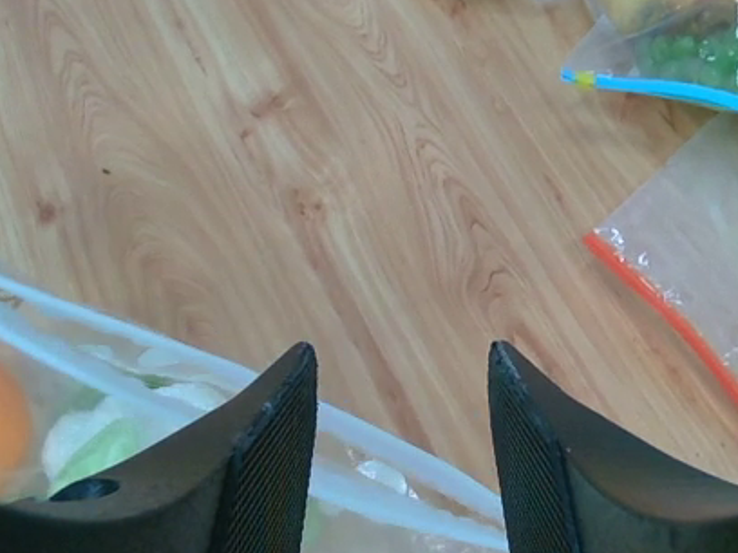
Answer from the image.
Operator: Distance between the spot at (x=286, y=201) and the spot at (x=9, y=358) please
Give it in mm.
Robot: 220mm
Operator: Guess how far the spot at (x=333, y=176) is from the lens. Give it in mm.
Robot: 496mm
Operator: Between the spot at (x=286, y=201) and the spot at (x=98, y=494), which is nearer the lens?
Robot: the spot at (x=98, y=494)
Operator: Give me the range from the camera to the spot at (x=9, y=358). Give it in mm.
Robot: 309mm
